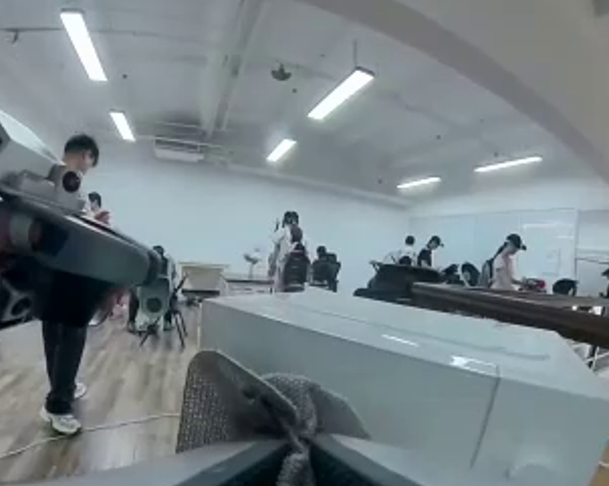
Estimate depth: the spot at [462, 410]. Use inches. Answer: about 8.1 inches
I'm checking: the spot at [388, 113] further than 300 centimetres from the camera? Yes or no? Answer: yes
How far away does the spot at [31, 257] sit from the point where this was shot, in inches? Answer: about 5.7 inches
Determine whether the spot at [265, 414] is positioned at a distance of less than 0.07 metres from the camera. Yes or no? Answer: no
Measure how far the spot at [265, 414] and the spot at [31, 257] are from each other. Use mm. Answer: about 162 millimetres
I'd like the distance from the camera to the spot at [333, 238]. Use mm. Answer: about 6079 millimetres
